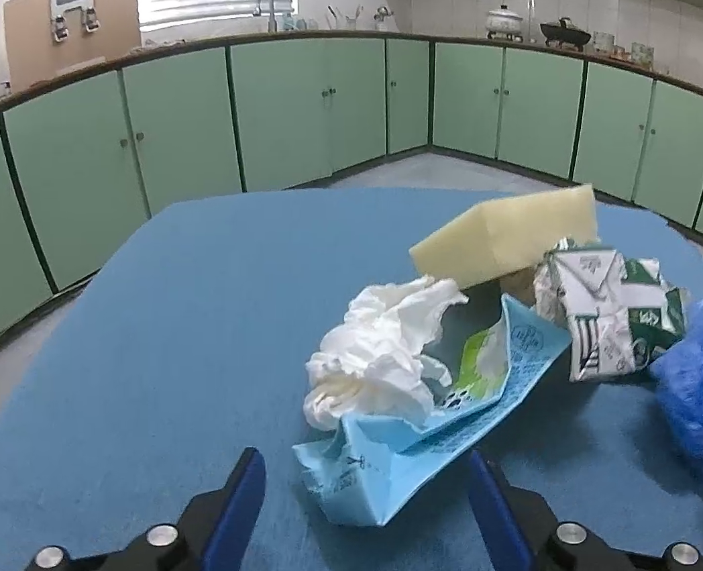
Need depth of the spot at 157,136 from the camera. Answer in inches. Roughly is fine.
51 inches.
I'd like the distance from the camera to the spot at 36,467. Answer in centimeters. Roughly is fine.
15 centimeters.
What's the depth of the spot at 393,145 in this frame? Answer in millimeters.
2251 millimeters.
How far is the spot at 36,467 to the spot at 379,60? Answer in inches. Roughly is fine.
86 inches.
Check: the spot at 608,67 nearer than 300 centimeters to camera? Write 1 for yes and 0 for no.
1
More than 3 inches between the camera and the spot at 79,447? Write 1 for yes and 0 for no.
1
